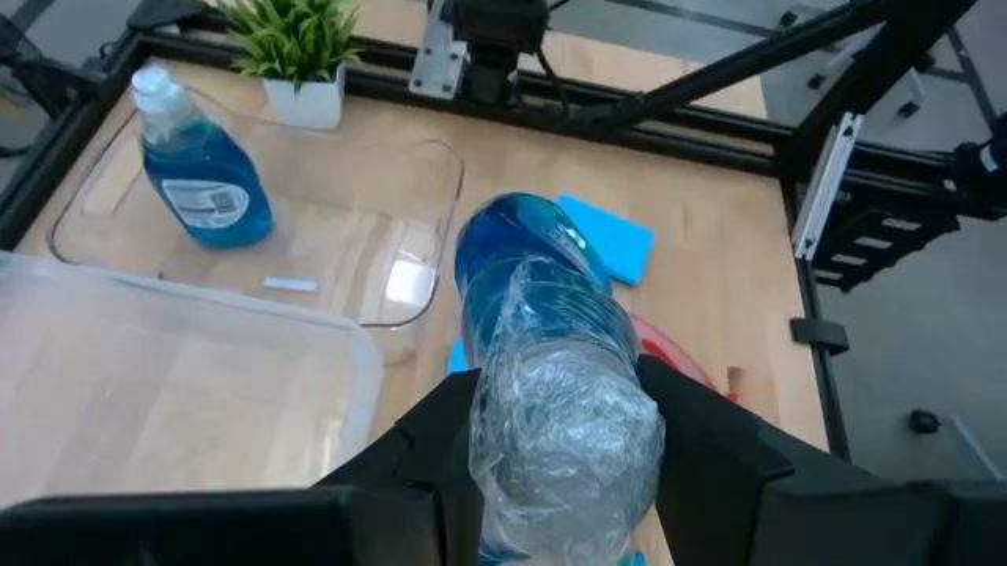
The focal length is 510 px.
which one is more distant the bottle at (x=200, y=170) or the sponge at (x=617, y=236)
A: the bottle
B: the sponge
Answer: B
how far the sponge at (x=617, y=236) from the bottle at (x=200, y=170)
A: 75.0 cm
B: 36.2 cm
C: 155.7 cm
Answer: B
Quick one: is the bottle at (x=200, y=170) under 4.8 cm wide?
A: Yes
B: No
Answer: B
